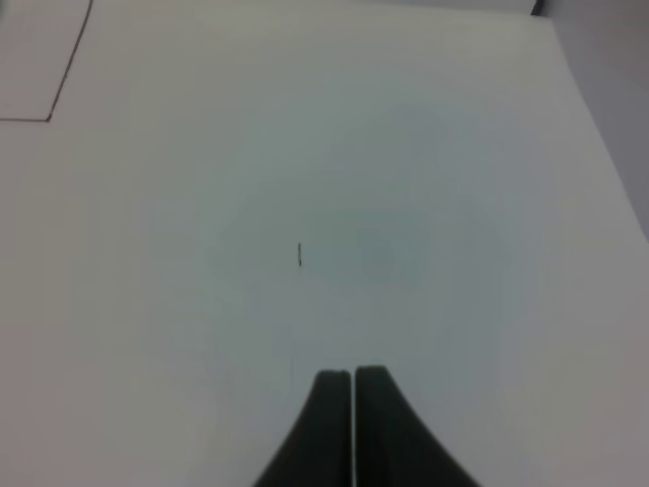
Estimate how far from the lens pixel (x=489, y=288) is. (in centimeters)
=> Estimated at 45 cm.
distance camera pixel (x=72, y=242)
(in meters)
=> Roughly 0.42 m.
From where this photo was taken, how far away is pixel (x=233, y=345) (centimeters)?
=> Depth: 39 cm.
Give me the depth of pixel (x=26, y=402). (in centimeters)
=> 35 cm or so.
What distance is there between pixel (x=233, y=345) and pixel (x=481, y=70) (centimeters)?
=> About 39 cm, straight-line.
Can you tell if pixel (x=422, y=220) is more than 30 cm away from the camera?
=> yes
